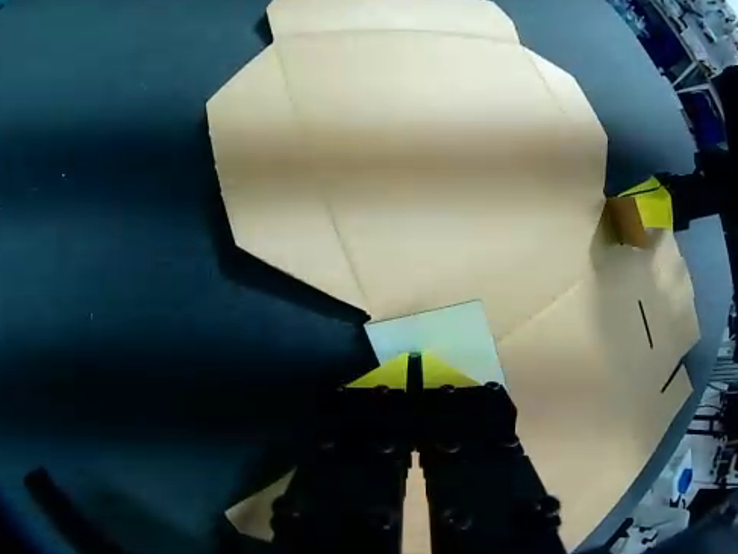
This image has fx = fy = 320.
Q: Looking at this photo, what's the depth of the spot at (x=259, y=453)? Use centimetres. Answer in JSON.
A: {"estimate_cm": 10.4}
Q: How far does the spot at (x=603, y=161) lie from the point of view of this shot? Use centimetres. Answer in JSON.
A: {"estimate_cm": 17.9}
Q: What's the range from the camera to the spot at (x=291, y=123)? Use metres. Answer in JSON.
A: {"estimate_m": 0.118}
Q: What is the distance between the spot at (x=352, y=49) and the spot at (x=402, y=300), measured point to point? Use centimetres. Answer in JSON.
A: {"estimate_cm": 12.5}
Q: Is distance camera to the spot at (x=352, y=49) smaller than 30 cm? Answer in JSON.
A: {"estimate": true}
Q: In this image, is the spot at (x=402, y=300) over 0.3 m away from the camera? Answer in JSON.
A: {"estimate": false}
